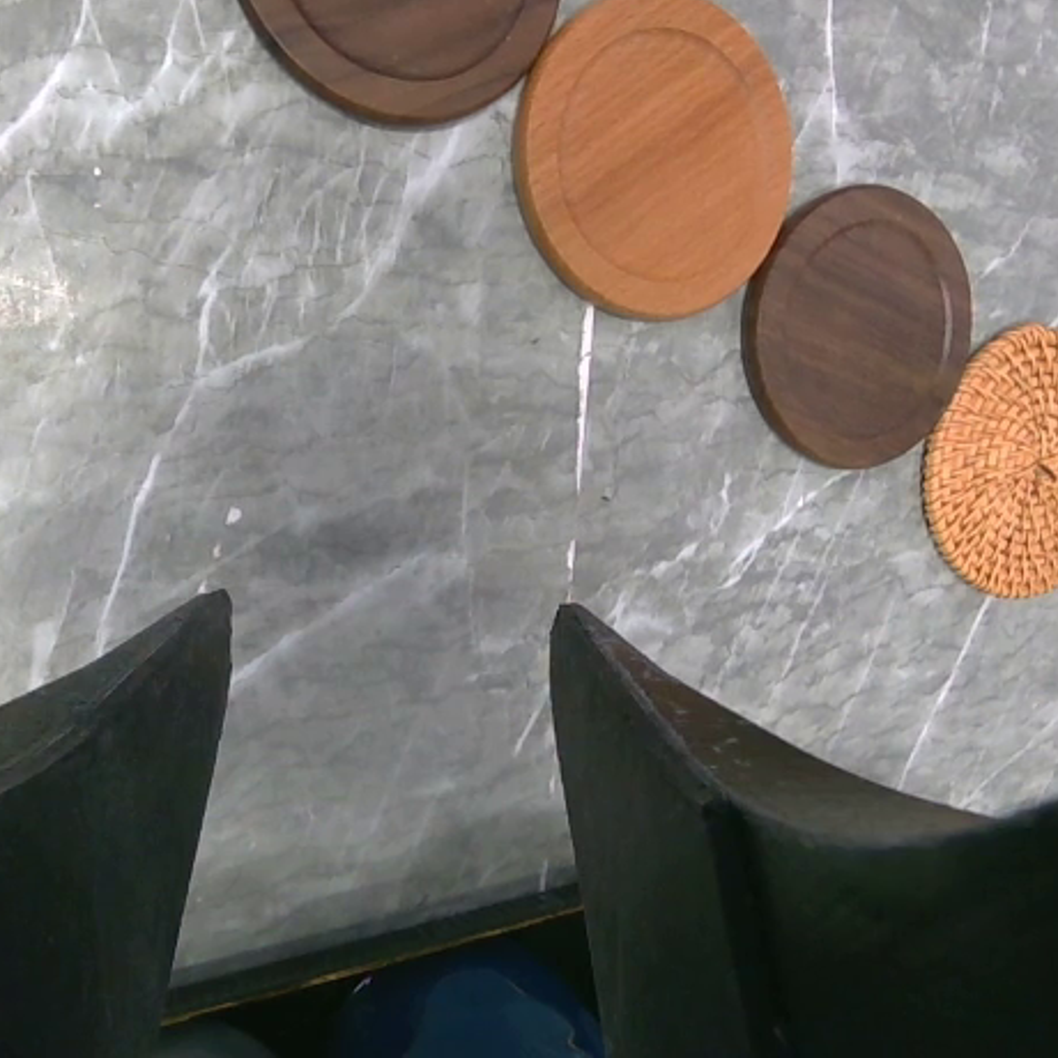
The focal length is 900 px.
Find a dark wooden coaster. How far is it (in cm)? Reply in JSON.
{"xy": [859, 297], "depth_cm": 28.4}
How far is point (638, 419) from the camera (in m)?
0.272
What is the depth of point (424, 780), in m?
0.266
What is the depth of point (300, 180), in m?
0.230
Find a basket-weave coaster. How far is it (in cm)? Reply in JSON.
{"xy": [1029, 458], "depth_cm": 32.0}
